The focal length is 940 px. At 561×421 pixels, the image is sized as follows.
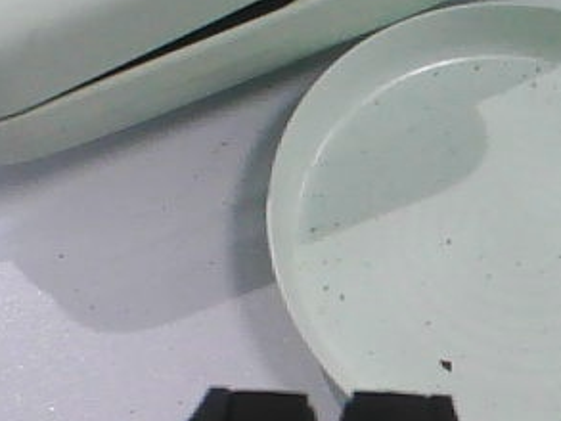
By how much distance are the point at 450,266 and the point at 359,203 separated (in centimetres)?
4.1

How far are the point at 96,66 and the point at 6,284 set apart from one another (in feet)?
0.30

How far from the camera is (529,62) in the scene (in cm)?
37.6

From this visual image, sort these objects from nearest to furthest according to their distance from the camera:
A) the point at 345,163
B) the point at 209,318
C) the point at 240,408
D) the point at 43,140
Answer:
the point at 240,408, the point at 43,140, the point at 209,318, the point at 345,163

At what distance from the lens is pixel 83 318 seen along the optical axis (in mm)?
329

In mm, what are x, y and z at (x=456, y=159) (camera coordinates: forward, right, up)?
(356, 67, 19)

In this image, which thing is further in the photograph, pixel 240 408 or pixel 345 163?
pixel 345 163

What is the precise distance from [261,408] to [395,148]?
0.26 metres

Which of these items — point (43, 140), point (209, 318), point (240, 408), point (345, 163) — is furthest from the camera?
point (345, 163)

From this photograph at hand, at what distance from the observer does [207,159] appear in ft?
1.18

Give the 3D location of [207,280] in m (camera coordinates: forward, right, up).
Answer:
(0.336, -0.026, -0.025)

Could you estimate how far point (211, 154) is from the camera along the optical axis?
359 millimetres

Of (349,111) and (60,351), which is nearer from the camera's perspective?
(60,351)

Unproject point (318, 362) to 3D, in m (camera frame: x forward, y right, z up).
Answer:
(0.322, 0.013, -0.052)

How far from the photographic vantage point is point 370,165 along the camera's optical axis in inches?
13.90

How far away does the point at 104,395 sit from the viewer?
31.6 cm

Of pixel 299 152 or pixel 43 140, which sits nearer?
pixel 43 140

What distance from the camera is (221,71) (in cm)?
32.2

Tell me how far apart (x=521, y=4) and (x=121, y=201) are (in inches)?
6.73

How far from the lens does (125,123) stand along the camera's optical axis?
32.3cm

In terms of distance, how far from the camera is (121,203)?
0.35m

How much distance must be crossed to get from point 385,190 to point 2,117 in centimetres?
13.7

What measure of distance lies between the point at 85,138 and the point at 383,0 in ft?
0.38
